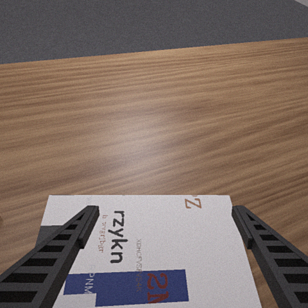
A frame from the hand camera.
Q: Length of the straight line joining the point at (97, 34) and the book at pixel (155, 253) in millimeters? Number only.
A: 2818
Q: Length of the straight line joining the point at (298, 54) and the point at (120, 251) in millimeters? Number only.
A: 609
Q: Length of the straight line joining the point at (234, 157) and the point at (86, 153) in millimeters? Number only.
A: 191
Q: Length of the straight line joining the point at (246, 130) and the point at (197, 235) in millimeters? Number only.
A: 208
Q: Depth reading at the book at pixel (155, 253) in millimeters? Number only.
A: 194
